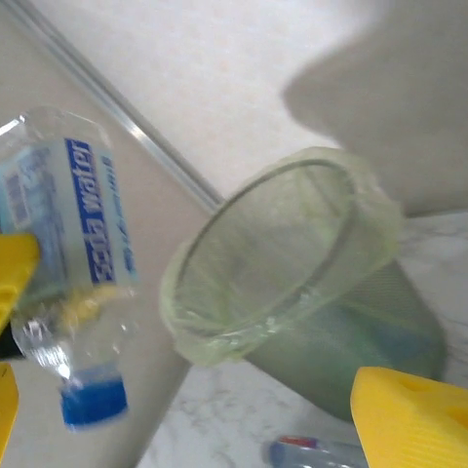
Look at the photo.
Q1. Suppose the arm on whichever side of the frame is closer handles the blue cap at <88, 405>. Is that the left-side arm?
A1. yes

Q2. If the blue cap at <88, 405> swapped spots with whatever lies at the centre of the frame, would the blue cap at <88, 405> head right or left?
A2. right

